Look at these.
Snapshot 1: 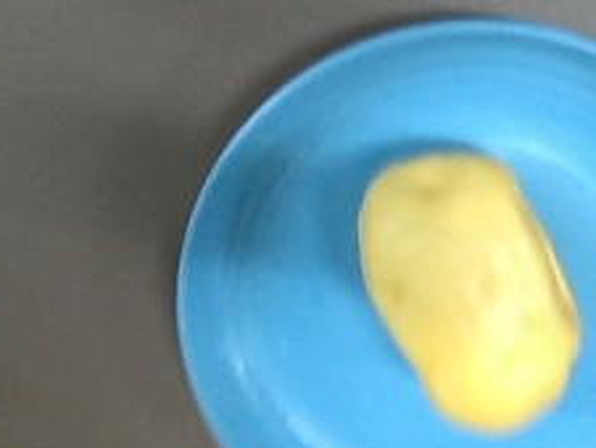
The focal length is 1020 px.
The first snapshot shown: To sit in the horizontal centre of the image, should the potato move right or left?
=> left
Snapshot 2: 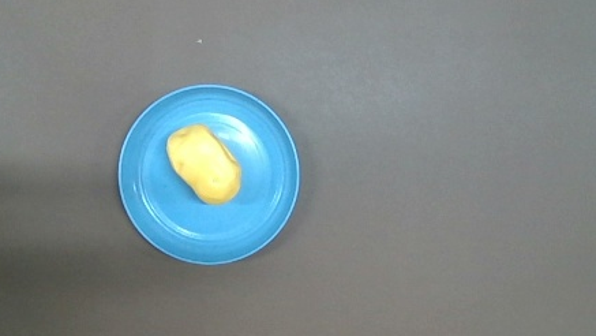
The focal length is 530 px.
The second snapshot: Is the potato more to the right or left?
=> left
